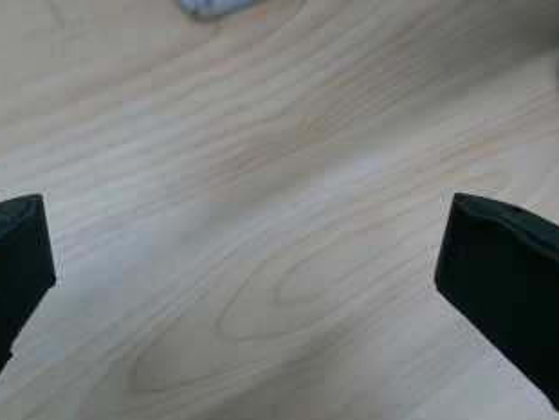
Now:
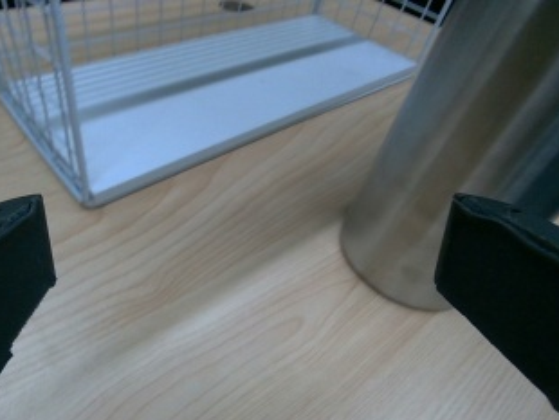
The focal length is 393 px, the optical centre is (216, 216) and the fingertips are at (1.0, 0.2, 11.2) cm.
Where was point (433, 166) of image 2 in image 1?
out of view
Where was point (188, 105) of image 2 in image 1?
out of view
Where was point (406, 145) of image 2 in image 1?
out of view
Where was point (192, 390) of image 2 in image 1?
[359, 250]
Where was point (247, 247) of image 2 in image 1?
[423, 77]
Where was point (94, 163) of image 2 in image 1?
out of view
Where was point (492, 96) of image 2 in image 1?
out of view
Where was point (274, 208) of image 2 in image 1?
[459, 27]
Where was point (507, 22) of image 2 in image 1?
out of view
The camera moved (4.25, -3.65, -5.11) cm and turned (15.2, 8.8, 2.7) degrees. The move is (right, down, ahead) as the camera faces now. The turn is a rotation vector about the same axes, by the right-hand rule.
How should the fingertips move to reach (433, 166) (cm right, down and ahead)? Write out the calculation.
In image 1: out of view, so can't triangulate
Estimated depth ≈ 18.7 cm
Right of the camera = (x - centre x) * depth / focal length = (433 - 216) * 18.7 / 393 = 10.3 cm
Down from the camera = (y - centre y) * depth / focal length = (166 - 216) * 18.7 / 393 = -2.4 cm
Offset = (right, down, depth) - fingertips = (10.3, -2.4, 18.7) - (1.0, 0.2, 11.2) = (9.3, -2.6, 7.5) cm
Between the fingers? no
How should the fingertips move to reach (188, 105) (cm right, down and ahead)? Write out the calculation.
In image 1: out of view, so can't triangulate
Estimated depth ≈ 32.1 cm
Right of the camera = (x - centre x) * depth / focal length = (188 - 216) * 32.1 / 393 = -2.3 cm
Down from the camera = (y - centre y) * depth / focal length = (105 - 216) * 32.1 / 393 = -9.1 cm
Offset = (right, down, depth) - fingertips = (-2.3, -9.1, 32.1) - (1.0, 0.2, 11.2) = (-3.3, -9.3, 20.9) cm
Between the fingers? no
